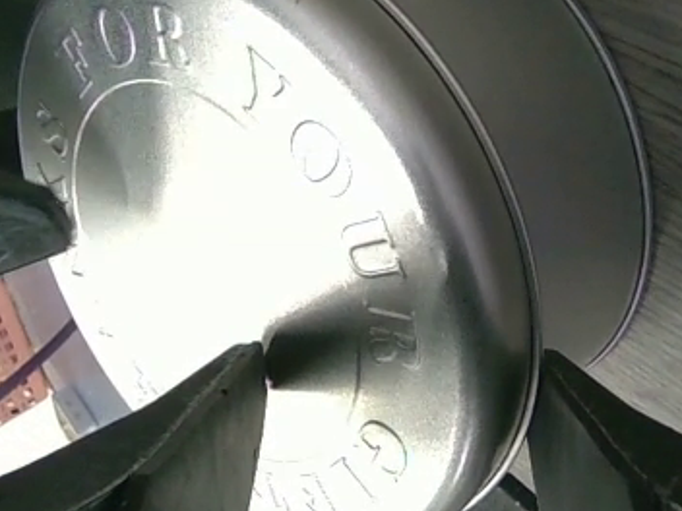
What's farther from the viewpoint: point (28,159) or point (407,362)?
A: point (407,362)
B: point (28,159)
B
What's the camera's distance to point (88,53)?
A: 9 centimetres
B: 15 centimetres
B
Check which of point (588,231) and point (132,229) is farther from the camera.
A: point (588,231)
B: point (132,229)
B
Could you work out the distance between point (28,159) and point (588,231)?
A: 33 centimetres
B: 21 centimetres
C: 13 centimetres
D: 8 centimetres
C
What is the direct line distance between point (407,362) and point (88,53)?
A: 21 centimetres
B: 14 centimetres
C: 9 centimetres
D: 6 centimetres
C
